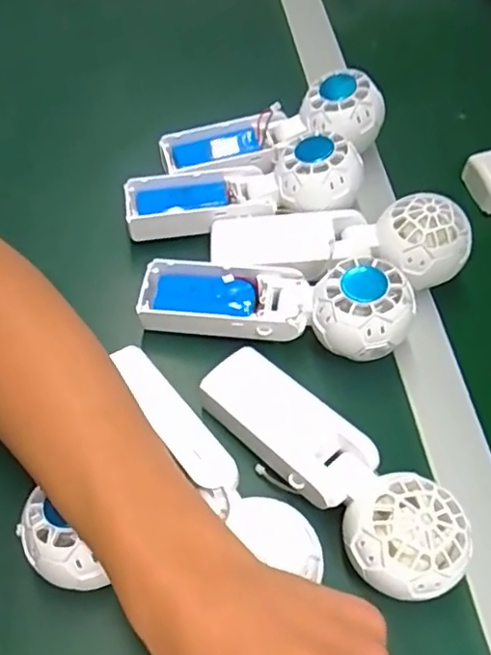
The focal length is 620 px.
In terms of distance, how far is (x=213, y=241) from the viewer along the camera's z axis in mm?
459

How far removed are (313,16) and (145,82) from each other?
0.204 metres

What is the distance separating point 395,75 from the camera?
76.6 cm

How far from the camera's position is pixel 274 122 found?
509mm

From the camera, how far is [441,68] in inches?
29.85

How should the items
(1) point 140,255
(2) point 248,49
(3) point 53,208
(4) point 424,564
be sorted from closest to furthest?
(4) point 424,564 < (1) point 140,255 < (2) point 248,49 < (3) point 53,208

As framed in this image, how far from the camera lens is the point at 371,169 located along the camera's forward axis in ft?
1.729

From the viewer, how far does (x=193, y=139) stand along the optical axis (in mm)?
509

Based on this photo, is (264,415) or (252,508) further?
(264,415)

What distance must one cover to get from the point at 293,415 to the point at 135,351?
0.333 ft

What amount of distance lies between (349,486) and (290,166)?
231 mm

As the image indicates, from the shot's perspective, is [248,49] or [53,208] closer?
[248,49]

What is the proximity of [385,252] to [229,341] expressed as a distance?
0.123 m

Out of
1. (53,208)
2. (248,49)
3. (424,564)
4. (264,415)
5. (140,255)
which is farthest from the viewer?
(53,208)

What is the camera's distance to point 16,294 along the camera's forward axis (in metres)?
0.330

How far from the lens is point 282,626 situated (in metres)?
0.231

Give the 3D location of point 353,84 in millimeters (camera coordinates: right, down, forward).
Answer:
(79, -181, 484)

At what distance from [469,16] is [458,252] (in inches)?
17.05

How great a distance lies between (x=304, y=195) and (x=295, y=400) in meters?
0.161

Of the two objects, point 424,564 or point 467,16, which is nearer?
point 424,564

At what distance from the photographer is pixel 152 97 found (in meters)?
0.727

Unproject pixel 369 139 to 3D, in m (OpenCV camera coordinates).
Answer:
(0.095, -0.145, 0.498)

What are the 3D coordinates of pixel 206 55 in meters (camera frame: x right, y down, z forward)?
(-0.046, -0.309, 0.722)
